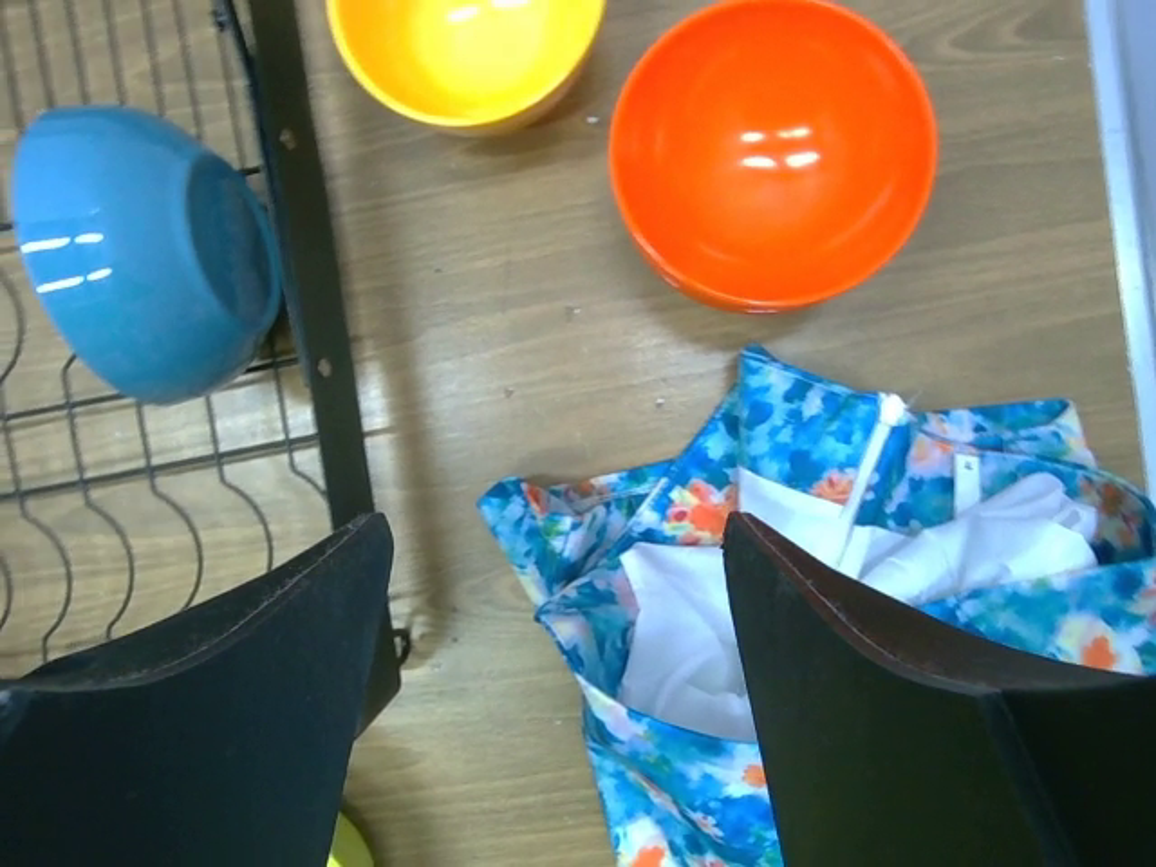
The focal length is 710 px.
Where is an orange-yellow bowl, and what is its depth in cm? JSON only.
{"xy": [475, 67], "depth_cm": 31.4}
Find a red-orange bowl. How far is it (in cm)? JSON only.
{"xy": [777, 143], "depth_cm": 27.0}
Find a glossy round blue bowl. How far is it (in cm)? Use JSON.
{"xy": [141, 233], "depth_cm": 23.9}
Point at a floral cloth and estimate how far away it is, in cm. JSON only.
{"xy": [683, 793], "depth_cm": 24.3}
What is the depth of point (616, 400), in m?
0.334
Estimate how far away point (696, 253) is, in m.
0.259
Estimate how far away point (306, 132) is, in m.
0.306
